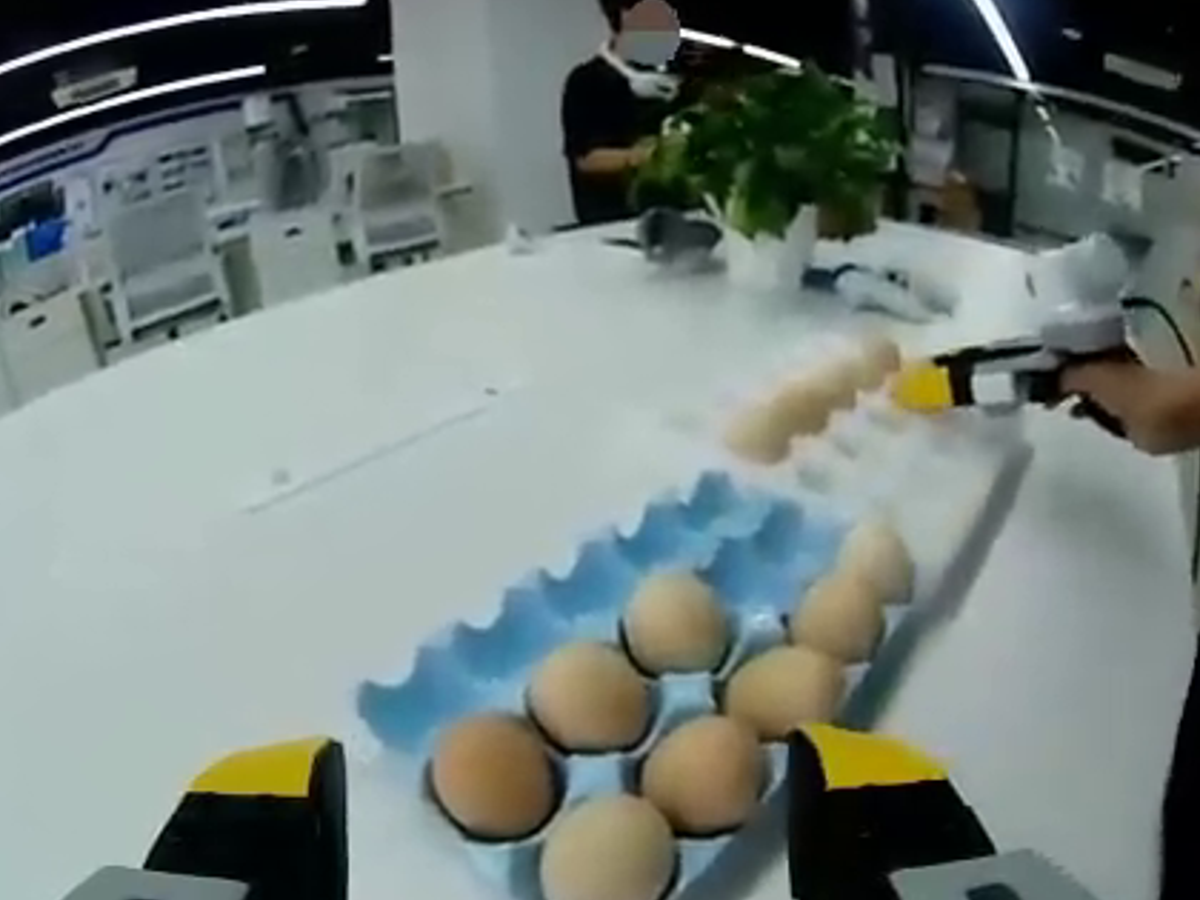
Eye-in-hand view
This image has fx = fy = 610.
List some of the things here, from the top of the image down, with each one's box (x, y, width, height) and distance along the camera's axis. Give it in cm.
- green potted plant: [637, 66, 260, 220]; 66.0 cm
- white office chair: [334, 143, 109, 128]; 254.1 cm
- white office chair: [103, 189, 128, 154]; 192.6 cm
- white cabinet: [249, 209, 94, 100]; 232.0 cm
- brown egg: [860, 337, 43, 49]; 46.4 cm
- white egg carton: [663, 337, 368, 266]; 32.8 cm
- brown egg: [769, 380, 71, 57]; 38.8 cm
- brown egg: [723, 403, 71, 63]; 35.8 cm
- brown egg: [834, 520, 80, 83]; 25.4 cm
- brown egg: [791, 571, 92, 92]; 22.1 cm
- brown egg: [623, 571, 108, 103]; 22.5 cm
- brown egg: [526, 643, 128, 108]; 19.7 cm
- brown egg: [723, 646, 123, 94]; 19.3 cm
- brown egg: [429, 714, 131, 126]; 17.6 cm
- brown egg: [640, 714, 126, 120]; 16.6 cm

